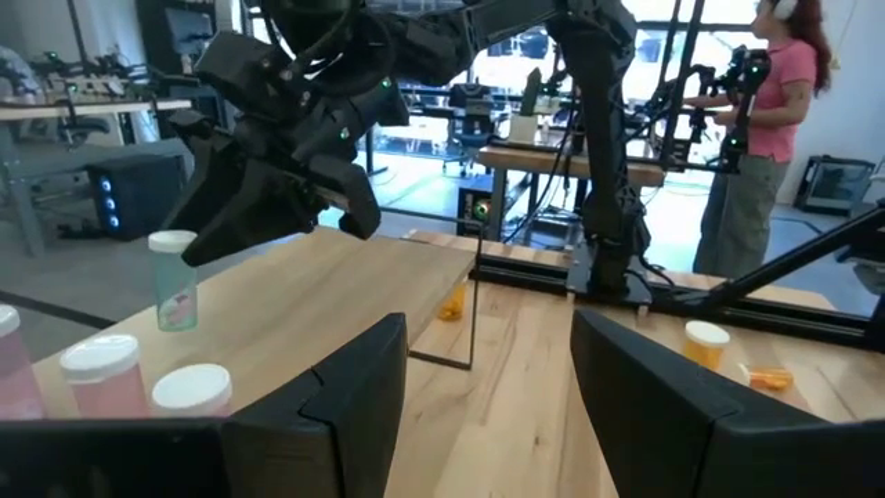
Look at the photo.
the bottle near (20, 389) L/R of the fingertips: left
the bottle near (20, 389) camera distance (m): 0.210
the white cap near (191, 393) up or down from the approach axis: down
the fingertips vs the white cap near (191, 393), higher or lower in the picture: higher
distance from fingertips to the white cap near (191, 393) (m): 0.119
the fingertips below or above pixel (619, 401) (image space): above
